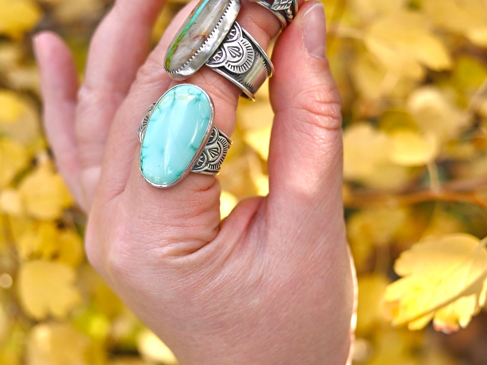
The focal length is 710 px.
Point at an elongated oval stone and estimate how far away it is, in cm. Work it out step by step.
Pixel: (175, 134)
Edge pixels: (154, 185), (197, 87)
Size in pixels = sqrt((197 - 154)^2 + (185 - 87)^2) = 107 px
True size ≈ 3.2 cm
Depth = focal length * true size / size in pixels = 710 * 3.2 / 107 = 21.2 cm
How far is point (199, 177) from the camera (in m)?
0.22
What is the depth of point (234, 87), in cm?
22.2
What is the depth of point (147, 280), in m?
0.23
